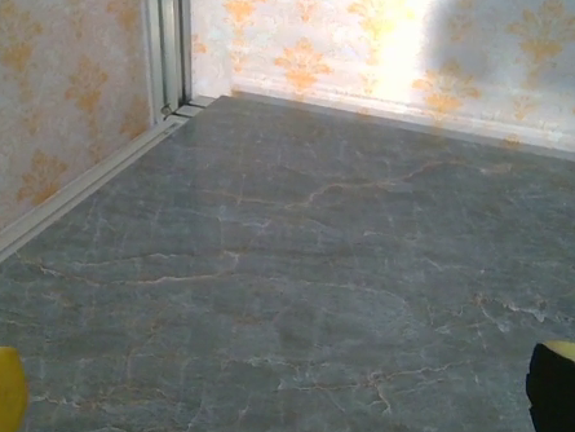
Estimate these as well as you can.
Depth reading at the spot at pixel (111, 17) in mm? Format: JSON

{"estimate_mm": 454}

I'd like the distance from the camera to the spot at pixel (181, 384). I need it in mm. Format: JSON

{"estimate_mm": 234}

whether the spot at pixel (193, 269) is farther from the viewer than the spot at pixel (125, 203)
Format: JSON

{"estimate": false}

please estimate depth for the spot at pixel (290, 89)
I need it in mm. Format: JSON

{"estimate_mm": 533}

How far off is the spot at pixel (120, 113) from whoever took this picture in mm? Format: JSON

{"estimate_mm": 504}

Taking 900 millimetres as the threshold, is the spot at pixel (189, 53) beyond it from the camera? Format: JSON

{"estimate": false}

